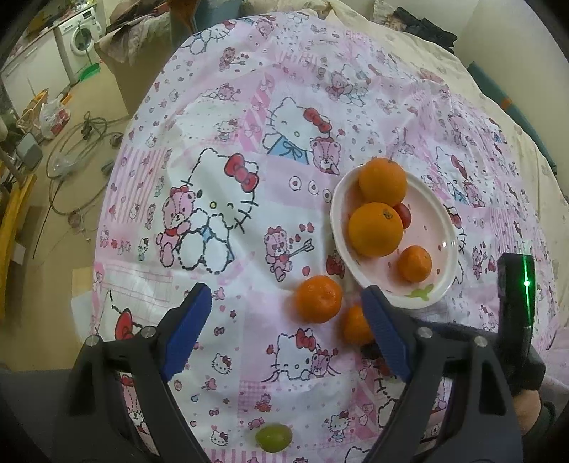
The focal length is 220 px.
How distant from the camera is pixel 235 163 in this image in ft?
0.752

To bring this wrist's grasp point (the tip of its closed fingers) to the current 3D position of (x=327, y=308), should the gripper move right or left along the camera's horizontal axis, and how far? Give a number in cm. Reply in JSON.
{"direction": "right", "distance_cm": 3.7}

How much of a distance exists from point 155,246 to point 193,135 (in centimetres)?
13.8

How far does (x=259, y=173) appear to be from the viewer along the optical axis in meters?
0.235

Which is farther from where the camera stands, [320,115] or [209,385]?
[320,115]

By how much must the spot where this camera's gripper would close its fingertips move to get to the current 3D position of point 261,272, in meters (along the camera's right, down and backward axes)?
(-0.023, 0.007, -0.072)

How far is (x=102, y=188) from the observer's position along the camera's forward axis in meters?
0.695

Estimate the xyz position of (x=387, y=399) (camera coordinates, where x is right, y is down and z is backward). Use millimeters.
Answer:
(112, 188, -167)

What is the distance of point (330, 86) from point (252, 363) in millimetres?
432

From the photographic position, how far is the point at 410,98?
37.0 cm

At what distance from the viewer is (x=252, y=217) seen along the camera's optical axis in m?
0.216

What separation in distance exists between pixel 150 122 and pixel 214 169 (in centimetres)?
14.5

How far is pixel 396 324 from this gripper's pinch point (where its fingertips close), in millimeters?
72

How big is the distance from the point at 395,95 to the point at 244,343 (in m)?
0.521

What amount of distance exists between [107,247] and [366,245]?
30.2cm

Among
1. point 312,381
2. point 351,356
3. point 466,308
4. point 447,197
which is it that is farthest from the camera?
point 447,197

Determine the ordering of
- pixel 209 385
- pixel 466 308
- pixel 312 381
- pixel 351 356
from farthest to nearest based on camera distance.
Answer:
pixel 466 308 > pixel 351 356 > pixel 312 381 > pixel 209 385

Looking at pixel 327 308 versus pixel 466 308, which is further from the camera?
pixel 466 308

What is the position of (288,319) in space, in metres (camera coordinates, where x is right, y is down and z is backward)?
(0.003, 0.084, -0.190)

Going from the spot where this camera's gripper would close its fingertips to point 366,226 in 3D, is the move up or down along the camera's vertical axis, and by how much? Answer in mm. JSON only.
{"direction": "up", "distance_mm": 37}

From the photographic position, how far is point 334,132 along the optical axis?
11.57 inches

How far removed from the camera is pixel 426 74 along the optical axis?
0.491 meters

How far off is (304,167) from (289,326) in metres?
0.179

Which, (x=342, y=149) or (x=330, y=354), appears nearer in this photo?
(x=330, y=354)

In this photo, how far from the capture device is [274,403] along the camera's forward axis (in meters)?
0.151

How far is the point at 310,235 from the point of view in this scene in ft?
0.748

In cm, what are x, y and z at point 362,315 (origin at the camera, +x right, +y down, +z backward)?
(7.3, 8.3, -18.8)
